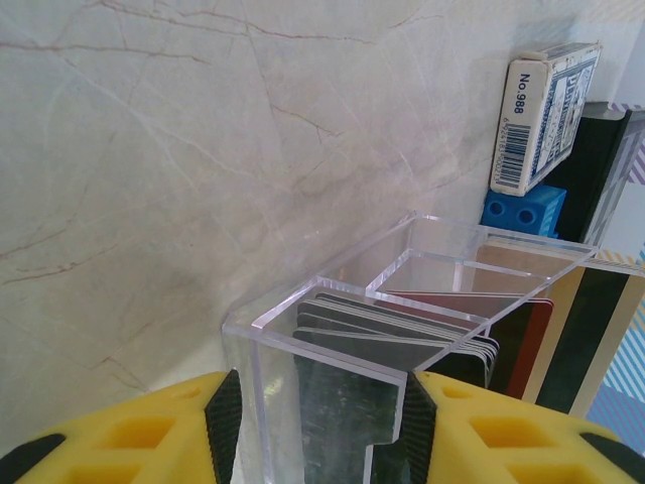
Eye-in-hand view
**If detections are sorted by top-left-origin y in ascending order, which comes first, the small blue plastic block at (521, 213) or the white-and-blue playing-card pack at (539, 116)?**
the white-and-blue playing-card pack

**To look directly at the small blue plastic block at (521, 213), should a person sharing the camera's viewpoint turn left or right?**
right

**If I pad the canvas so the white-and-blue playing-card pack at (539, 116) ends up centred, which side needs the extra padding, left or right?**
right

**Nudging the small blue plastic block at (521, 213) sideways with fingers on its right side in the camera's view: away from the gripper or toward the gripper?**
toward the gripper

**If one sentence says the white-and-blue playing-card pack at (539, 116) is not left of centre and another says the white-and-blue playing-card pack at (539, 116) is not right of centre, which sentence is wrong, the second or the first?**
the second

